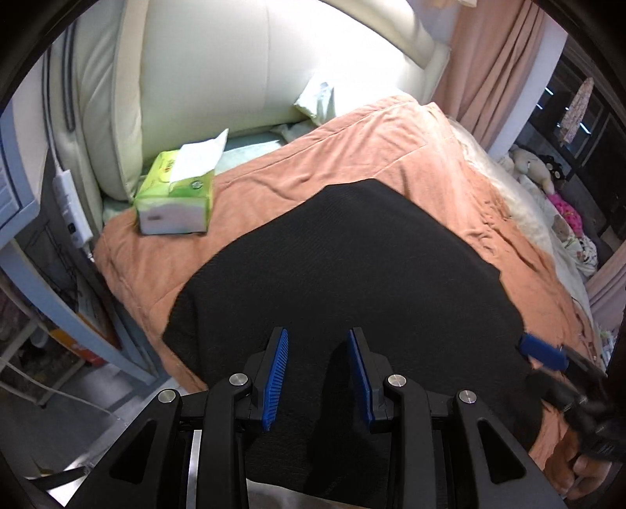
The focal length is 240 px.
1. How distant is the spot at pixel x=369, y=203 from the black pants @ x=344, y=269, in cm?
Around 8.7cm
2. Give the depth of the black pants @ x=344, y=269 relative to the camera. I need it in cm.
Around 16.4cm
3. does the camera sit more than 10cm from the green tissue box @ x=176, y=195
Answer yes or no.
Yes
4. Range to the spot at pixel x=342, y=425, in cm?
Around 10.5cm
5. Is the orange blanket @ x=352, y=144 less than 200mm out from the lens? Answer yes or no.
No
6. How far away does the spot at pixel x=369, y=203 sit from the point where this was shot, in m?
Around 0.216m
